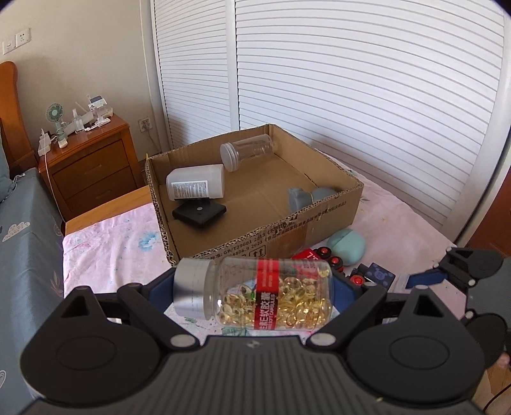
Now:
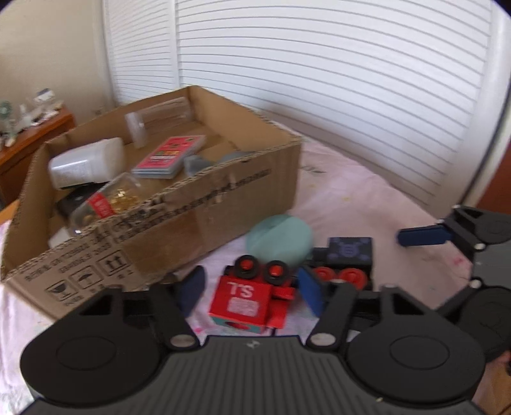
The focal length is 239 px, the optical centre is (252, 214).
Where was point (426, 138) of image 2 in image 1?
[442, 172]
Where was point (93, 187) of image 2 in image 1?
[206, 201]
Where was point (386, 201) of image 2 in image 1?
[409, 221]
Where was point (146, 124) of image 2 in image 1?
[239, 154]
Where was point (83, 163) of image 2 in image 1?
[202, 182]
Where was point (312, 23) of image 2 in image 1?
[359, 74]
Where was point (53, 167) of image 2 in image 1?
[171, 182]
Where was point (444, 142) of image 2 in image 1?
[455, 176]
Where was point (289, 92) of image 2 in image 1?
[338, 128]
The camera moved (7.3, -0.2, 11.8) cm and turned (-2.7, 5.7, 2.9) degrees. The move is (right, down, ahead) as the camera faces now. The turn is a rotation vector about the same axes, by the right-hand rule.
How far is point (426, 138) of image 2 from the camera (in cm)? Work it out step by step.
Match in image 1: (442, 172)
Lens distortion: too large to triangulate
Depth ≈ 31.1 cm
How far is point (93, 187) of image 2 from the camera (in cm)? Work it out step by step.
Match in image 1: (206, 201)
Lens distortion: too large to triangulate
Depth ≈ 21.6 cm
